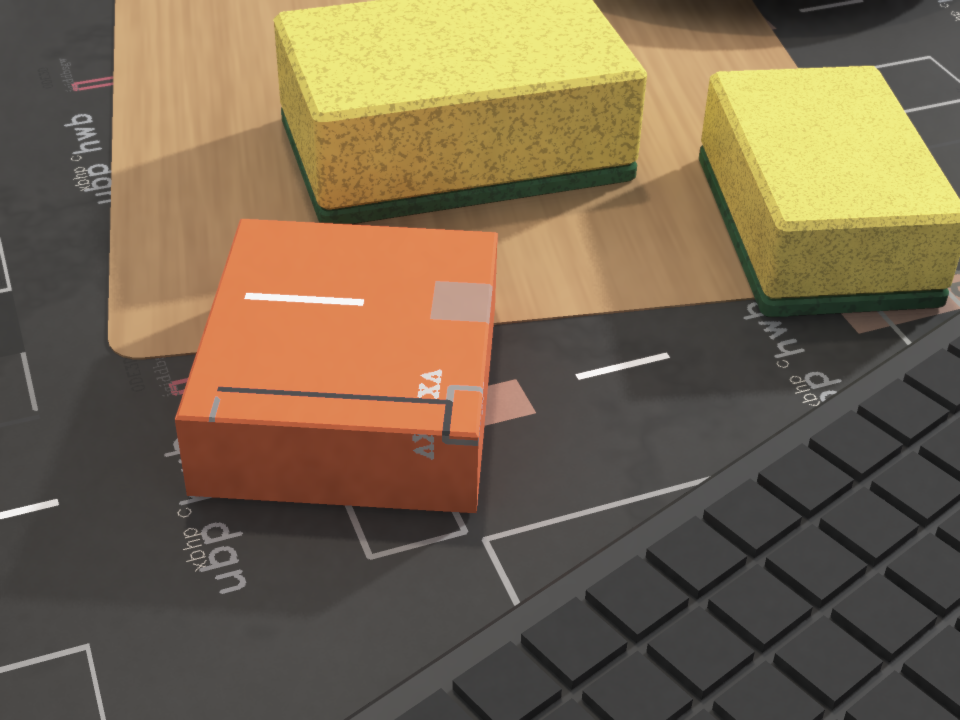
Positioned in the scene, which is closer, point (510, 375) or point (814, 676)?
point (814, 676)

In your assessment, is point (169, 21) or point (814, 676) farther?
point (169, 21)

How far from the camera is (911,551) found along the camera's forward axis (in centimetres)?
33.0

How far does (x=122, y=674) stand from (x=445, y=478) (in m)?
0.09

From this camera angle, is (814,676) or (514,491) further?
(514,491)

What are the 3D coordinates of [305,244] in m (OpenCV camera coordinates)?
(-0.047, -0.031, 0.395)

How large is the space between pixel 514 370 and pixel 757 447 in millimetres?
74

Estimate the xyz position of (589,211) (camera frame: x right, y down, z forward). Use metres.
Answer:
(0.034, -0.047, 0.457)

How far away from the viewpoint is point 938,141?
0.49 m

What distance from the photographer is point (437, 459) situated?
346mm

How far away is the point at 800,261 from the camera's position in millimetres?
405

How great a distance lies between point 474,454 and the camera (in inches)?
13.55

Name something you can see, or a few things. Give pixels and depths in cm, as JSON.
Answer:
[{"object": "sponge", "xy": [455, 103], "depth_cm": 43.1}]

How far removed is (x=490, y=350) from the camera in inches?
15.66

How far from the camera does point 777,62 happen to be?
53.1 cm

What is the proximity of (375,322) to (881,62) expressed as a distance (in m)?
0.26

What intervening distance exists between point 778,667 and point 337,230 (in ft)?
0.56

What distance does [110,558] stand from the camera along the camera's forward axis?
346 millimetres
